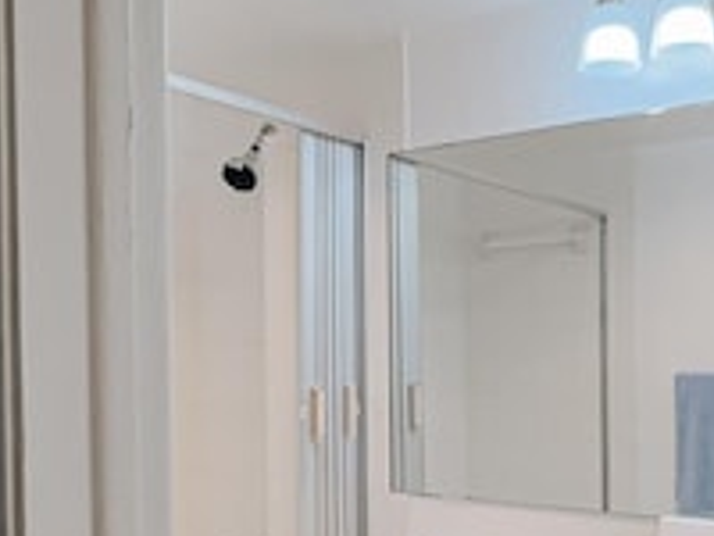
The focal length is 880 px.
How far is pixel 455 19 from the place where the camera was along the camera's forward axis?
7.65 feet

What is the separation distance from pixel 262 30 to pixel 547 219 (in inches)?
34.5

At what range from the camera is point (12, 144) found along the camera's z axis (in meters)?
0.74

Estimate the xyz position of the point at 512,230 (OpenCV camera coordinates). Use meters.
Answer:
(0.42, -0.09, 2.29)

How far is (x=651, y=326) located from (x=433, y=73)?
2.90ft

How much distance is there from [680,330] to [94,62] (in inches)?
60.8

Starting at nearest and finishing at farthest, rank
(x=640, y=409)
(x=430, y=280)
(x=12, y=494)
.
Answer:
(x=12, y=494) < (x=640, y=409) < (x=430, y=280)

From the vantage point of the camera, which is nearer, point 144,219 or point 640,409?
point 144,219

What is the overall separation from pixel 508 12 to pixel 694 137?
580 millimetres

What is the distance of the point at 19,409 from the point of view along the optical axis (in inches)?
28.0

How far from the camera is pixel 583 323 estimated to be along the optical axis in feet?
7.00

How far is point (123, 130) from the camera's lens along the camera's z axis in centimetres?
79

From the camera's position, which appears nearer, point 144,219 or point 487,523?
point 144,219

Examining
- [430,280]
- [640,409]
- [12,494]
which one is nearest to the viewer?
[12,494]

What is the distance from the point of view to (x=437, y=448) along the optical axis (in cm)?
238

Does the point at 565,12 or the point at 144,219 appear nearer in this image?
the point at 144,219

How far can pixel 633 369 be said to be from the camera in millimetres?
2026

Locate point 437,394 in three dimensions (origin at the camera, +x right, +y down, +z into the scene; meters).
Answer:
(0.24, 0.36, 2.40)

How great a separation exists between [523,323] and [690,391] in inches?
19.2

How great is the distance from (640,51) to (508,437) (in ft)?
3.24

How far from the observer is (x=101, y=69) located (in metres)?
0.79

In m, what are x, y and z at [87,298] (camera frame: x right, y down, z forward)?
(-0.21, 0.03, 0.76)

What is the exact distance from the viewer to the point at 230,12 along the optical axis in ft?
7.67
